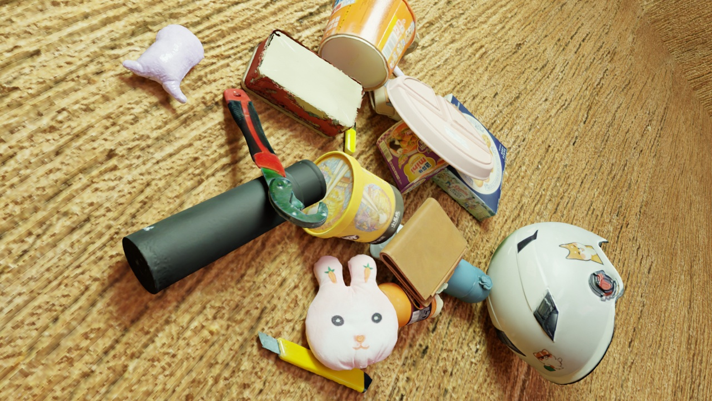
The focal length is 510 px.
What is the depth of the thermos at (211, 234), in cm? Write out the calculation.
Edges: (130, 268), (322, 172)
True span across the line of sight ~ 25.5 cm
Apparent span = sqrt((322 - 130)**2 + (268 - 172)**2) = 215 px
Depth = focal length * true span / apparent span = 510 * 25.5 / 215 = 60.5 cm
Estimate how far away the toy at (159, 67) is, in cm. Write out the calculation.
Edges: (122, 61), (186, 102)
True span across the line of sight ~ 9.7 cm
Apparent span = sqrt((186 - 122)**2 + (102 - 61)**2) = 76 px
Depth = focal length * true span / apparent span = 510 * 9.7 / 76 = 65.1 cm
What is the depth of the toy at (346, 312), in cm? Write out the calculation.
Edges: (356, 255), (355, 368)
True span across the line of sight ~ 15.0 cm
Apparent span = sqrt((356 - 355)**2 + (368 - 255)**2) = 113 px
Depth = focal length * true span / apparent span = 510 * 15.0 / 113 = 67.7 cm
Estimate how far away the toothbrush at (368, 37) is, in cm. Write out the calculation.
Edges: (323, 39), (413, 39)
True span across the line of sight ~ 16.5 cm
Apparent span = 413 - 323 = 90 px
Depth = focal length * true span / apparent span = 510 * 16.5 / 90 = 93.5 cm
